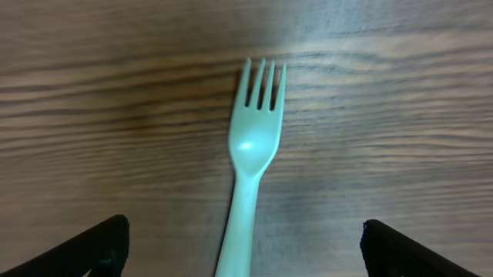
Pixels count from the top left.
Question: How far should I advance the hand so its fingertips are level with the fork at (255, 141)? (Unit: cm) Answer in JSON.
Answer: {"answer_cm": 4.0}

